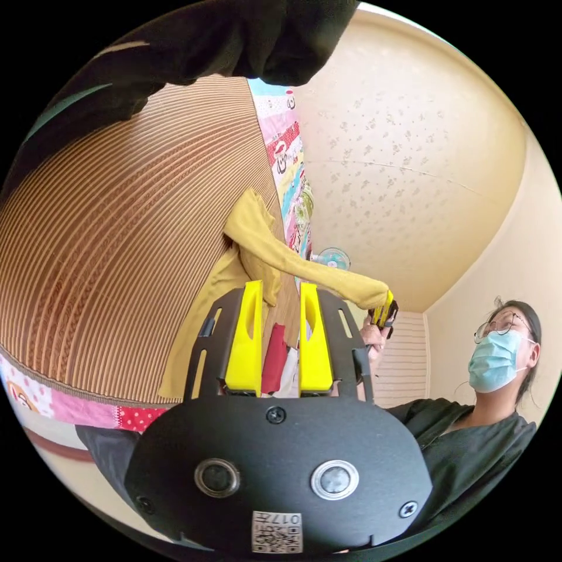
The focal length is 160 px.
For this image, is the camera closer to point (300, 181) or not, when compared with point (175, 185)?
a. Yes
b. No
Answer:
b. No
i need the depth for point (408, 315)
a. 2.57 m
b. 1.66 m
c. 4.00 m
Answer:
c. 4.00 m
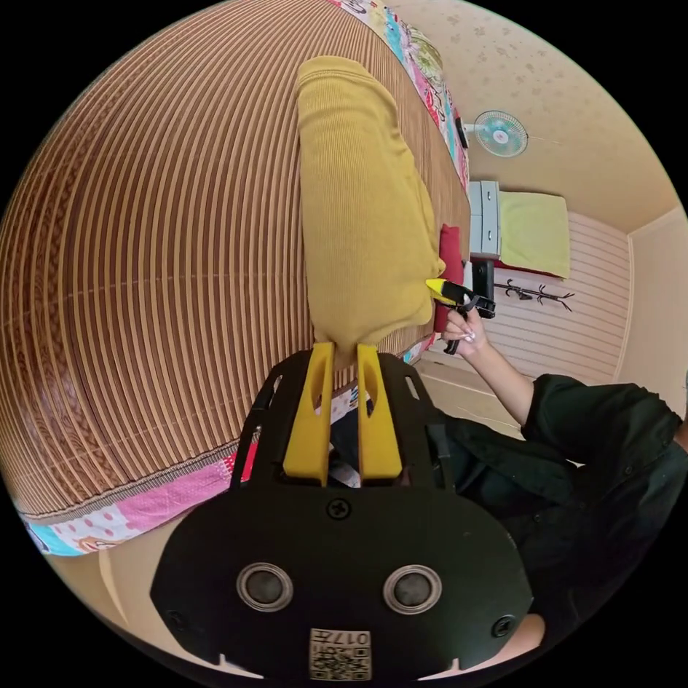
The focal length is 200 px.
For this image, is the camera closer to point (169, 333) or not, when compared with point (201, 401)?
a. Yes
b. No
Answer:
a. Yes
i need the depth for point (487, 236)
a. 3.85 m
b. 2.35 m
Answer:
b. 2.35 m
